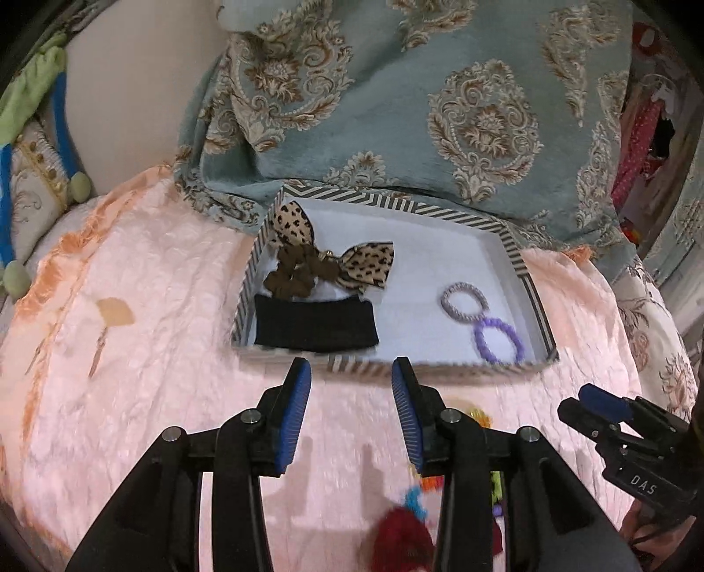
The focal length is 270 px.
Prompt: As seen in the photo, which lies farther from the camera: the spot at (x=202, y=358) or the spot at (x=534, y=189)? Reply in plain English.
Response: I think the spot at (x=534, y=189).

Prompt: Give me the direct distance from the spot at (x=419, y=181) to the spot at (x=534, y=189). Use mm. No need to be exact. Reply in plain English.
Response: It comes to 219 millimeters.

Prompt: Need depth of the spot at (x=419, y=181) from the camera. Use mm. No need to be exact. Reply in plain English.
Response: Roughly 355 millimeters.

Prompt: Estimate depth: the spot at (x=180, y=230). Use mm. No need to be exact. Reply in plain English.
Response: Depth: 308 millimeters.

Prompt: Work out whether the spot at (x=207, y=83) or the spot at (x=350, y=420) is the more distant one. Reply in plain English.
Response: Probably the spot at (x=207, y=83).

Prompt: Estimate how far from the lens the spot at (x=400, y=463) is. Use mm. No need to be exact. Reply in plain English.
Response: The camera is 182 millimeters from the spot at (x=400, y=463).

